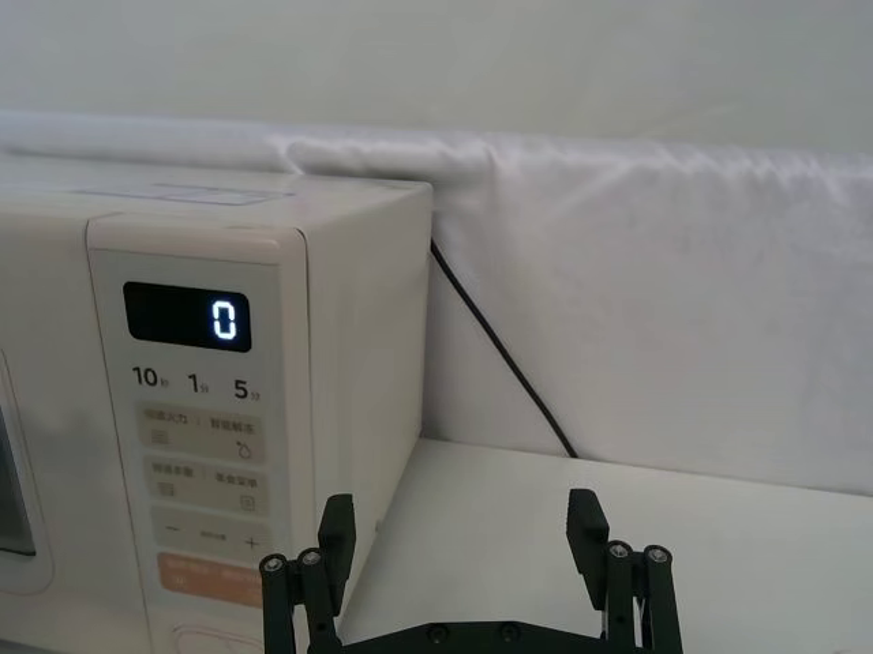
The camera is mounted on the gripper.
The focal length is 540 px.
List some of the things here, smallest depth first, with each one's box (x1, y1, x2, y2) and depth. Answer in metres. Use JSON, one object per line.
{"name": "white microwave oven", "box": [0, 157, 431, 654], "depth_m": 0.214}
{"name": "white cloth", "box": [0, 114, 873, 493], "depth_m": 0.463}

